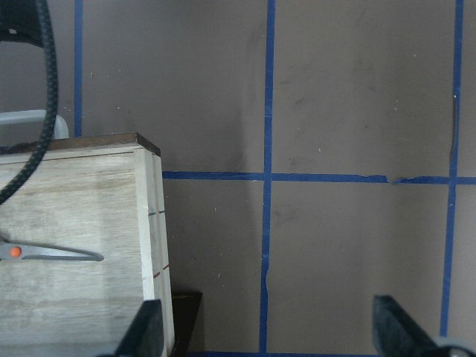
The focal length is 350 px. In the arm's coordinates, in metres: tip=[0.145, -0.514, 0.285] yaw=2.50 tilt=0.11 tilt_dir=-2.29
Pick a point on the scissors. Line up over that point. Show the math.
Scissors: at (10, 251)
Where the gripper would land: (249, 225)
Gap right in the image ≈ -0.232 m
Gap up in the image ≈ -0.005 m
Image right, in the arm's axes = (cos(yaw), sin(yaw)) = (cos(2.50), sin(2.50)) = (-0.801, 0.598)
Image up, in the arm's axes = (-sin(yaw), cos(yaw)) = (-0.598, -0.801)
Move = gap right * image right + gap up * image up = -0.232 * (-0.801, 0.598) + (-0.005) * (-0.598, -0.801) = (0.189, -0.135) m
Target = tip + move = (0.145, -0.514) + (0.189, -0.135) = (0.334, -0.649) m
Length of the move = sqrt(0.189^2 + (-0.135)^2) = 0.232 m
Lined up to begin with (within 0.02 m)? 0.232 >= 0.02, so no
